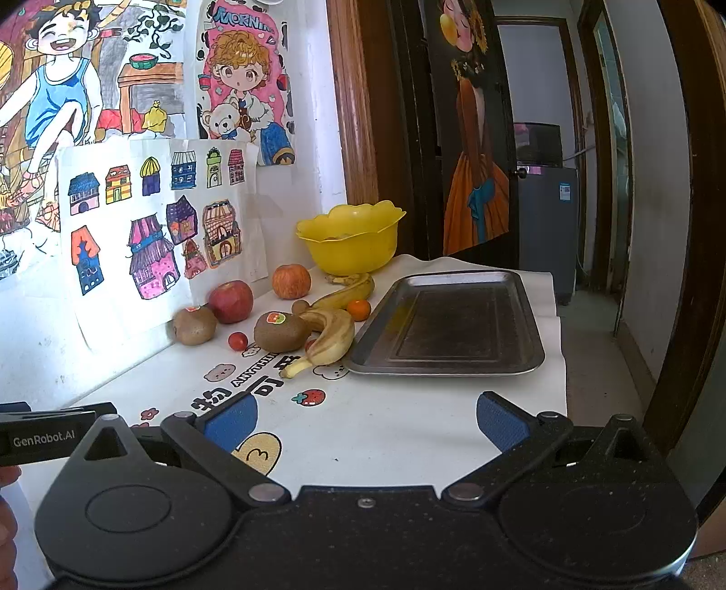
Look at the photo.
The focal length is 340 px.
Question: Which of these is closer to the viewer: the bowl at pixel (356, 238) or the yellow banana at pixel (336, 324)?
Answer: yellow banana

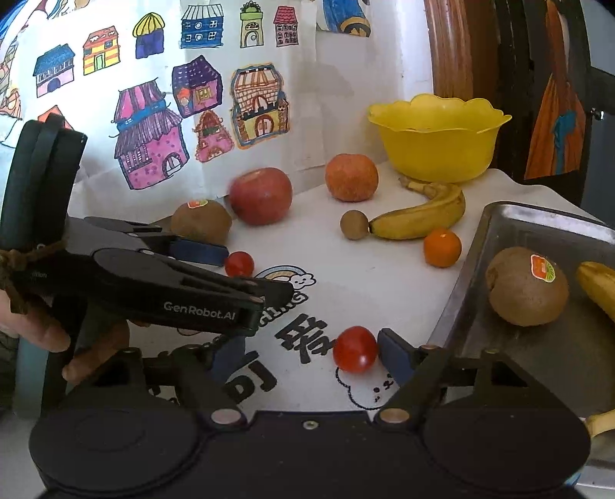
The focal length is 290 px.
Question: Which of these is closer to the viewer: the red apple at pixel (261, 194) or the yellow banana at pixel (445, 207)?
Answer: yellow banana

